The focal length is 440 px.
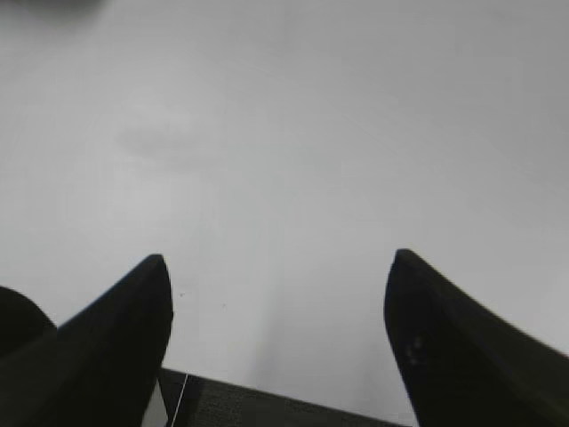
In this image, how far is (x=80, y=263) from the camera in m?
0.27

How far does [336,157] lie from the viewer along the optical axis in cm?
30.0

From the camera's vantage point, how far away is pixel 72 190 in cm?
28.0

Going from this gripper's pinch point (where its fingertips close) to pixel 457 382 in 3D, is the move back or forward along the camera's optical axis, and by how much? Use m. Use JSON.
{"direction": "back", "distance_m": 0.040}

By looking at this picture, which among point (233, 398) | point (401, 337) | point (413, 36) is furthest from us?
point (413, 36)

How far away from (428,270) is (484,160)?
0.763 feet

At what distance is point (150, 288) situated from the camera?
101mm

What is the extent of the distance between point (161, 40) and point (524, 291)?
300mm

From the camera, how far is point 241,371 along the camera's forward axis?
10.65 inches

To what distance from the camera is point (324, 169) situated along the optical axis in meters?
0.30

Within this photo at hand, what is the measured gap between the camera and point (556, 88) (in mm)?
322

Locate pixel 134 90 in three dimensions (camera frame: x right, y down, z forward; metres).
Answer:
(-0.102, -0.072, 0.294)

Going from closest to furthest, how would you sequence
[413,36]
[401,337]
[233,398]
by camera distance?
[401,337] → [233,398] → [413,36]

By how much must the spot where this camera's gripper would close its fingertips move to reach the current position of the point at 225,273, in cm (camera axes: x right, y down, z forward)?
(-3.8, 2.4, 16.0)

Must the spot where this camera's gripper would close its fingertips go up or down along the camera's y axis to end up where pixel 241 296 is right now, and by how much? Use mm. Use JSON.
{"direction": "down", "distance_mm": 38}

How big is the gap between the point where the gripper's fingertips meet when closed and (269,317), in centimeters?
16.7

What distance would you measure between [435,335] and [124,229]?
0.23 metres

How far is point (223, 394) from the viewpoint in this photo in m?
0.27

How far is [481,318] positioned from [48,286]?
0.26 m

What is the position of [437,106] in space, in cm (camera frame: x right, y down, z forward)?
(10.8, -6.5, 31.2)

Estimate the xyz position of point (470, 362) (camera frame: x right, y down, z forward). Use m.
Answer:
(0.032, 0.028, 0.075)

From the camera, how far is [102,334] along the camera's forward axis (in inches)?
3.16

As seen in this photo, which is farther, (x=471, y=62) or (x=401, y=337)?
(x=471, y=62)

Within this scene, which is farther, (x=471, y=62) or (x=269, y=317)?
(x=471, y=62)

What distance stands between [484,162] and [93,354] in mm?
296

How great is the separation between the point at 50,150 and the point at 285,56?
169mm

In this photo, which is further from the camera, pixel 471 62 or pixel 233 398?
pixel 471 62
